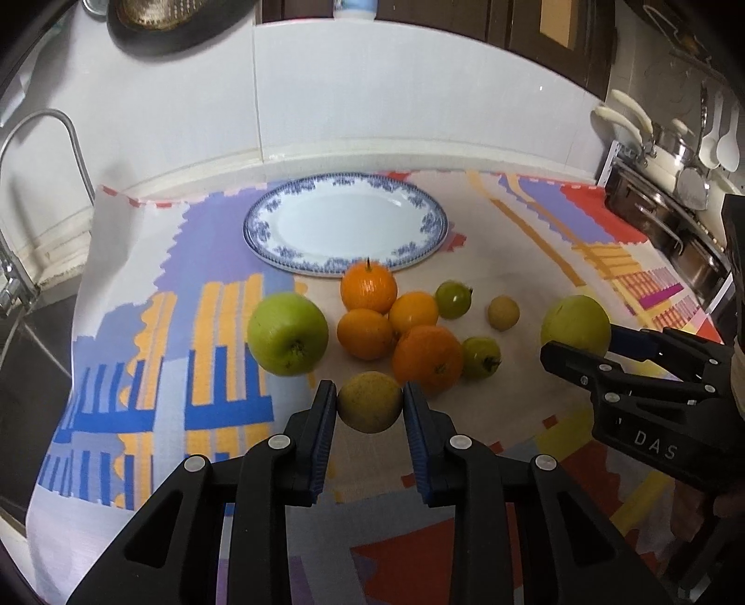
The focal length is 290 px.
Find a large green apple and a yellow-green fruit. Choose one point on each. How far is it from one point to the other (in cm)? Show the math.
Large green apple: pixel (288, 330), depth ≈ 14.8 cm
Yellow-green fruit: pixel (371, 402), depth ≈ 10.7 cm
Offset across the image ≈ 5.1 cm
Depth offset = 14.8 − 10.7 = 4.1 cm
Distance = √(offset across the image² + depth offset²) = √(5.1² + 4.1²) = 6.5 cm
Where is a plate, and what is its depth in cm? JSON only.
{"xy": [316, 225], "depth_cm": 28.9}
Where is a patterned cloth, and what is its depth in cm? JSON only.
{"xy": [169, 383], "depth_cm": 16.2}
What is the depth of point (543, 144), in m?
0.40
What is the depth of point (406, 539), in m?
0.11
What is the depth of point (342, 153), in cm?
35.1
